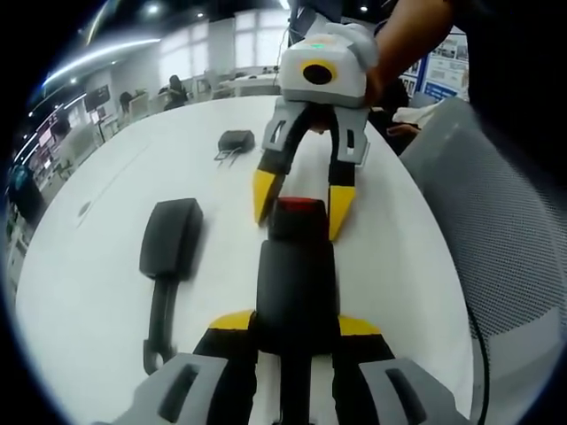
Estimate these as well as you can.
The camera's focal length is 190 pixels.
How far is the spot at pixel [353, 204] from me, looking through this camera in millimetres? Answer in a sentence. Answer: The camera is separated from the spot at pixel [353, 204] by 207 mm.
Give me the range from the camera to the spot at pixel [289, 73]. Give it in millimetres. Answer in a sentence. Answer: The spot at pixel [289, 73] sits 126 mm from the camera.
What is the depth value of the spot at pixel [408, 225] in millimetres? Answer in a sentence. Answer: The camera's distance to the spot at pixel [408, 225] comes out to 189 mm.
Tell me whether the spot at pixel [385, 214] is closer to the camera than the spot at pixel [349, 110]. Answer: no
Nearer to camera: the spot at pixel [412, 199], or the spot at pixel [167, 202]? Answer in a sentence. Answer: In the comparison between the spot at pixel [412, 199] and the spot at pixel [167, 202], the closer to the camera is the spot at pixel [167, 202].
